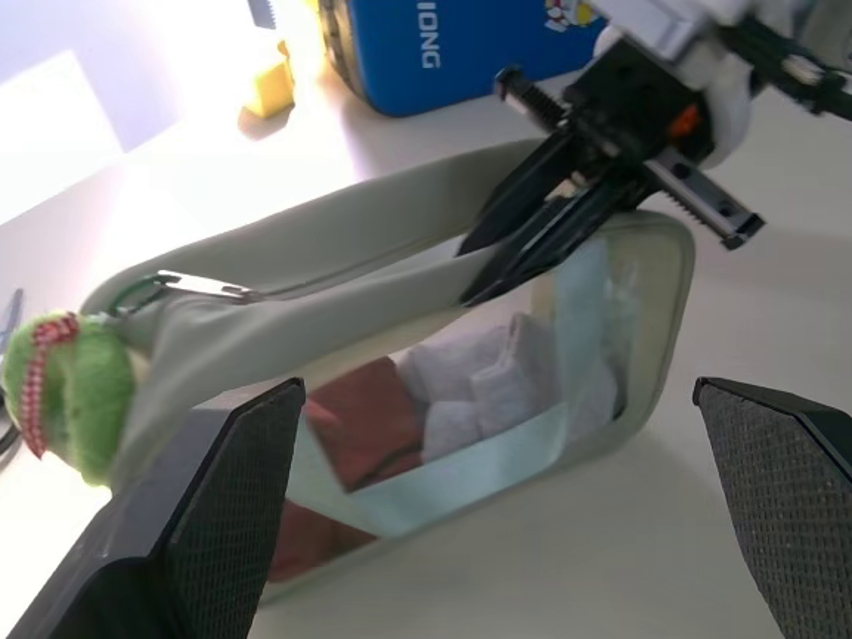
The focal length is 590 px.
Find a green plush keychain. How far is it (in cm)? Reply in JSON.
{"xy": [68, 393], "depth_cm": 19.6}
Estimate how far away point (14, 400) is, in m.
0.21
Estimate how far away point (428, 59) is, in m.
0.56
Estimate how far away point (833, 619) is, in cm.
6.7
